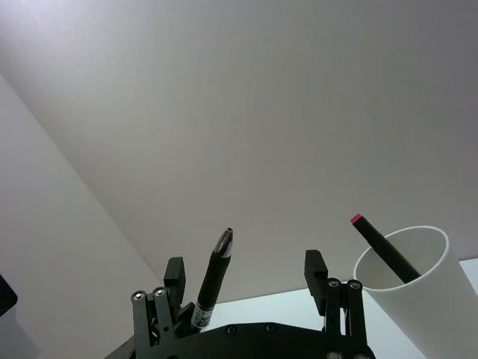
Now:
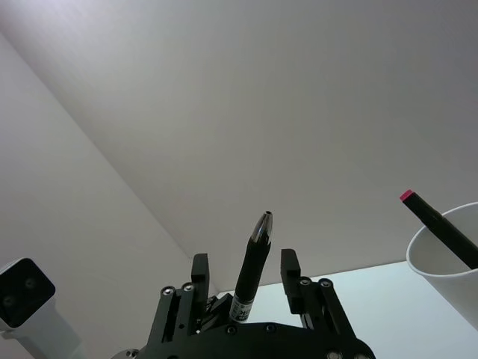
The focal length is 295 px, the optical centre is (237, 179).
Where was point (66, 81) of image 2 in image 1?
[38, 87]
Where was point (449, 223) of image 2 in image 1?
[391, 244]
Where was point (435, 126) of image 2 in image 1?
[384, 158]
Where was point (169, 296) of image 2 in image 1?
[141, 301]
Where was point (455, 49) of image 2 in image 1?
[398, 95]
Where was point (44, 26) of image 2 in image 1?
[19, 32]
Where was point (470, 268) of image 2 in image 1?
[406, 285]
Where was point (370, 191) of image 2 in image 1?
[329, 213]
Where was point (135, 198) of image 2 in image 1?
[102, 210]
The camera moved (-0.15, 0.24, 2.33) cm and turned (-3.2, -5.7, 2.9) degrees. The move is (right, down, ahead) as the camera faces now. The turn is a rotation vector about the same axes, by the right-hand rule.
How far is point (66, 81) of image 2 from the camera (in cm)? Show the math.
Match in image 1: (38, 87)
Lens distortion: small
Corrected for the turn = (38, 87) rotated by (3.2, 5.7, -2.9) degrees = (71, 84)
Parallax in x = 71 - 66 = 5 px, too small to triangulate
Estimated depth ≈ 81.2 cm
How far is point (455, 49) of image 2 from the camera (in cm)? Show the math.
Match in image 1: (398, 95)
Lens distortion: small
Corrected for the turn = (398, 95) rotated by (3.2, 5.7, -2.9) degrees = (437, 61)
Parallax in x = 437 - 455 = -18 px
Pixels from centre = 437 - 237 = 200 px
Depth = (focal length × move right - pixels from centre × move ahead) / parallax = (295 × (-0.15) - 200 × 2.33) / (-18) = (-44.25 - 466) / (-18) = -510.25 / (-18) = 28.3 cm
